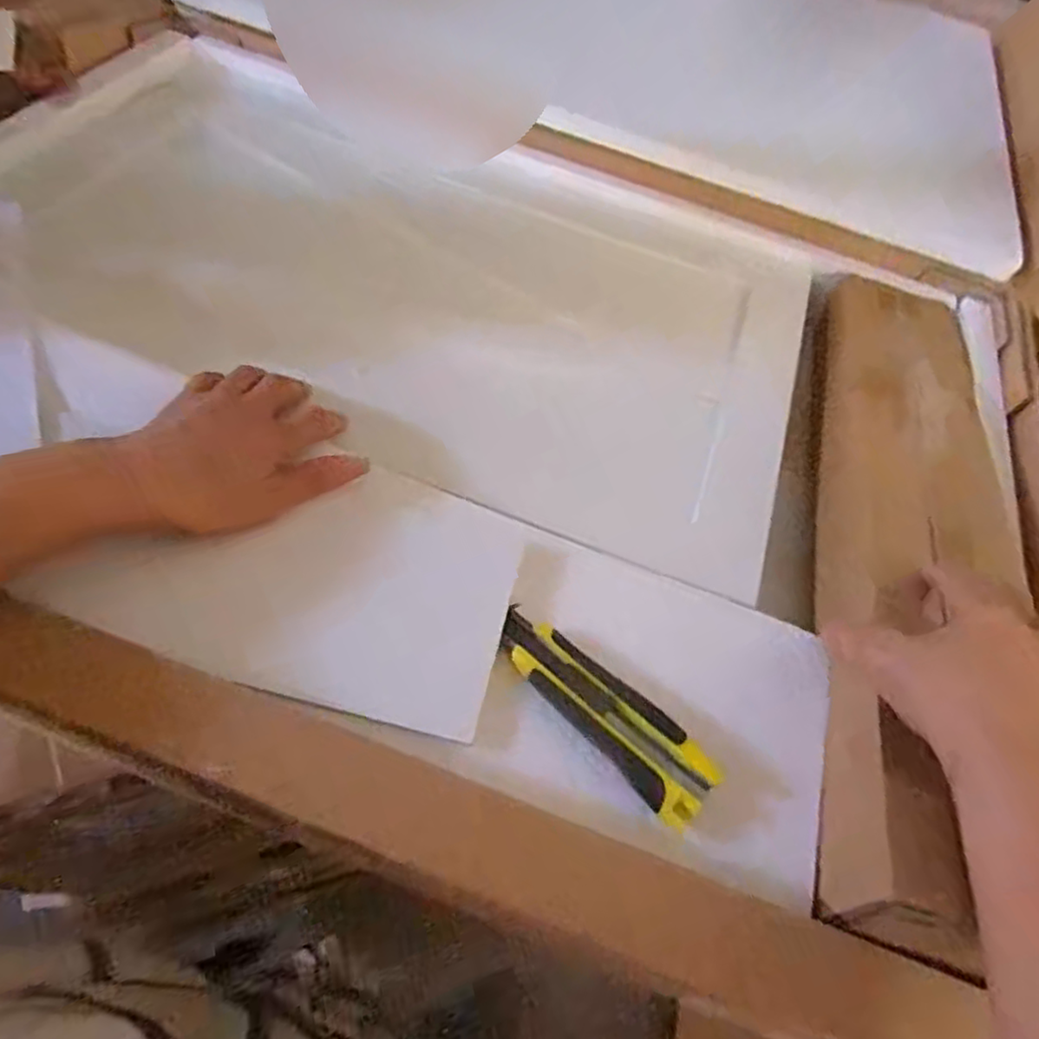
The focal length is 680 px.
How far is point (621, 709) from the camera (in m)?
0.343
